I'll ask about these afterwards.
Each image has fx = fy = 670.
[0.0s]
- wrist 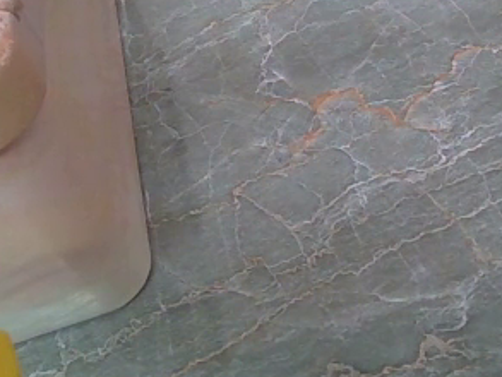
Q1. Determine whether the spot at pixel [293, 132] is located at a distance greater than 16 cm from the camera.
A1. Yes.

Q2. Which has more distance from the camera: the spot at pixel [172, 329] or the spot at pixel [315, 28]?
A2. spot at pixel [315, 28]

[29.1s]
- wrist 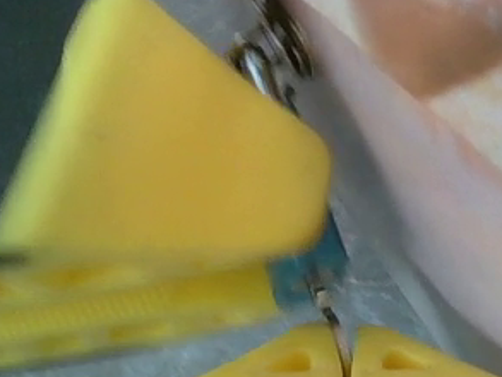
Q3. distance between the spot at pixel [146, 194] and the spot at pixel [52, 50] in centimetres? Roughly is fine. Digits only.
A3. 2

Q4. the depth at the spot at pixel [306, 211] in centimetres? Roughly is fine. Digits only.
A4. 9

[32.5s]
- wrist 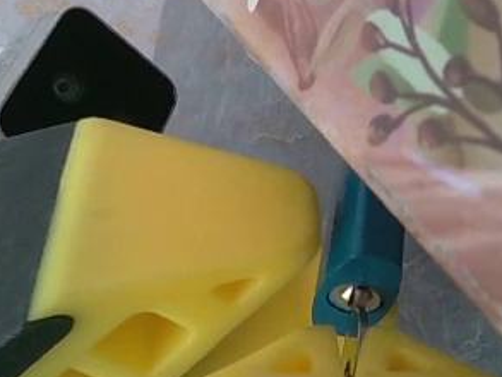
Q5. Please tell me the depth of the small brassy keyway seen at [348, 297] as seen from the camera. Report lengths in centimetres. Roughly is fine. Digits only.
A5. 10

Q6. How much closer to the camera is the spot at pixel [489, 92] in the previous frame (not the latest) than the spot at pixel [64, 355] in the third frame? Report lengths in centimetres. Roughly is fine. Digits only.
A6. 3

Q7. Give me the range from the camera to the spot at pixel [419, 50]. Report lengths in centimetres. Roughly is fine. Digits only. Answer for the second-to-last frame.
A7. 7

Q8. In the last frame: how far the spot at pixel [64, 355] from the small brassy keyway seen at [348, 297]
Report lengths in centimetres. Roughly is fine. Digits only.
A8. 4

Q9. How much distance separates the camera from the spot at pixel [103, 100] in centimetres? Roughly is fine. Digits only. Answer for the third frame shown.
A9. 18

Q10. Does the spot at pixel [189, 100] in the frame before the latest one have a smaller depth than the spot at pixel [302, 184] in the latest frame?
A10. Yes.

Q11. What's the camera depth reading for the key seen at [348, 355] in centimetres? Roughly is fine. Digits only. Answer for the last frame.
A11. 8

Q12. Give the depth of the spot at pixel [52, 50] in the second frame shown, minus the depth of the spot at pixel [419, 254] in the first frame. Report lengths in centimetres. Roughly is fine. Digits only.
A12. -10

